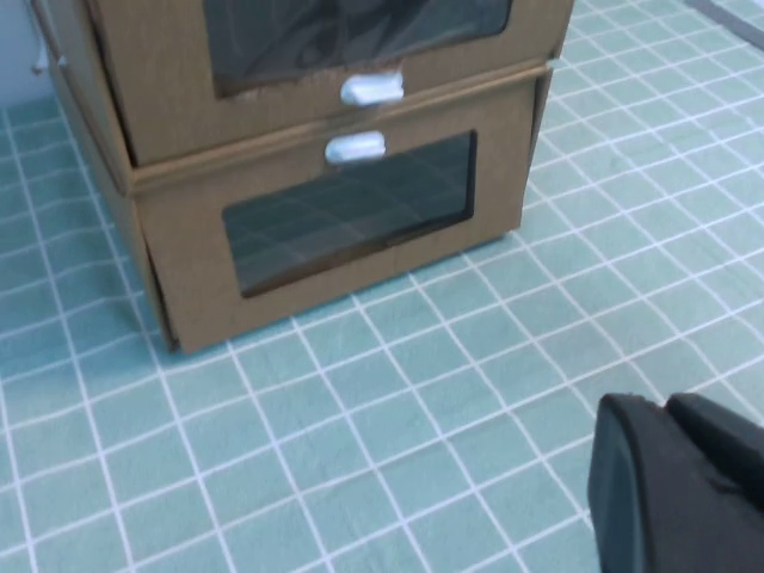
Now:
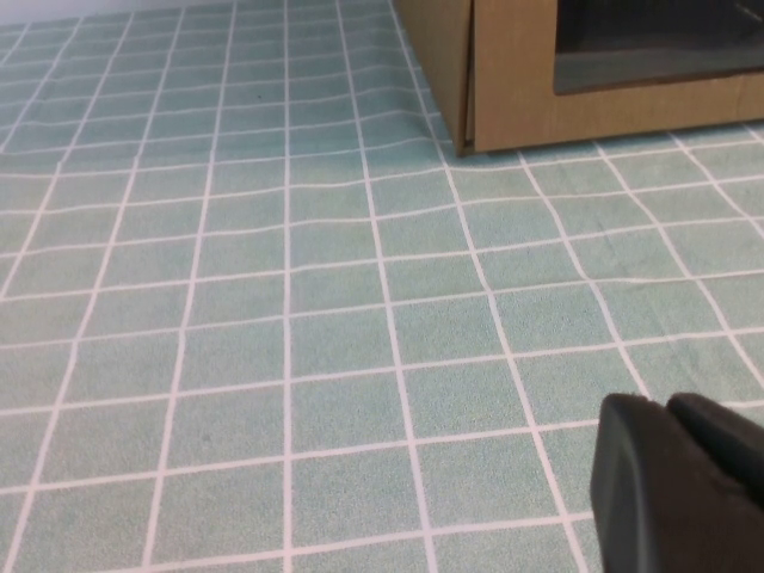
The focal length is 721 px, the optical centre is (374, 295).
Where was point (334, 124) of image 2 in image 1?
[40, 326]
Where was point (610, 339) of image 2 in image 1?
[319, 555]
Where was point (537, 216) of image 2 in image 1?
[249, 421]
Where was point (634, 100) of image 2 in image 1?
[313, 284]
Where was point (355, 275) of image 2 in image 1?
[95, 535]
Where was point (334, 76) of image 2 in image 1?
[27, 251]
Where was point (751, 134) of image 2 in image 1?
[411, 279]
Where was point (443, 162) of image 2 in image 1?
[156, 366]
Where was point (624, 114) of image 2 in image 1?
[307, 294]
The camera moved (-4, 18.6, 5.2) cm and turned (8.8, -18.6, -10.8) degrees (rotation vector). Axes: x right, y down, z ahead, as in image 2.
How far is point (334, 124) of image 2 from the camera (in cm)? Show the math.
Match in image 1: (40, 326)
Lens distortion: small
Corrected for the turn = (40, 326) rotated by (-8.8, 18.6, 10.8) degrees = (282, 393)
Shift in y = 393 - 124 = 269 px
Pixels from centre = 393 - 295 = 98 px
Depth = (focal length * move down - pixels from centre * move ahead) / shift = (721 * 18.6 - 98 * 5.2) / 269 = (13410.6 - 509.6) / 269 = 12901 / 269 = 48.0 cm
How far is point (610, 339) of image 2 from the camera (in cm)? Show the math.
Match in image 1: (319, 555)
Lens distortion: small
Corrected for the turn = (319, 555) rotated by (-8.8, 18.6, 10.8) degrees = (496, 701)
Shift in y = 701 - 339 = 362 px
Pixels from centre = 701 - 295 = 406 px
Depth = (focal length * move down - pixels from centre * move ahead) / shift = (721 * 18.6 - 406 * 5.2) / 362 = (13410.6 - 2111.2) / 362 = 11299.4 / 362 = 31.2 cm
